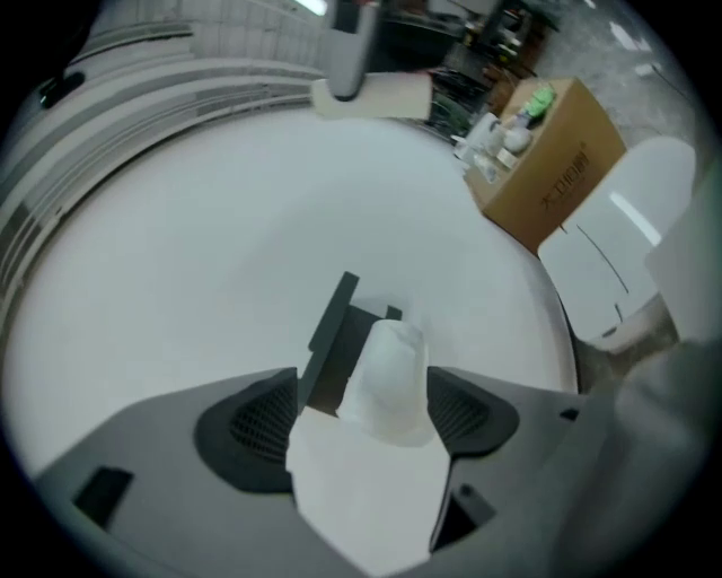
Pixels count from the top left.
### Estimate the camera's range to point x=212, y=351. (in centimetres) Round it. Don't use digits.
eighteen centimetres

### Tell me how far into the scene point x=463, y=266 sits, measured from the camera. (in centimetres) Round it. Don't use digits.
forty-two centimetres

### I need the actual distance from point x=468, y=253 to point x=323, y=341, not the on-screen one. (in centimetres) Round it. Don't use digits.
forty-nine centimetres

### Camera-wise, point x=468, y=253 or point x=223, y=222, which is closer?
point x=223, y=222

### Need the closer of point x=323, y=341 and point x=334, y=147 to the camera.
point x=323, y=341

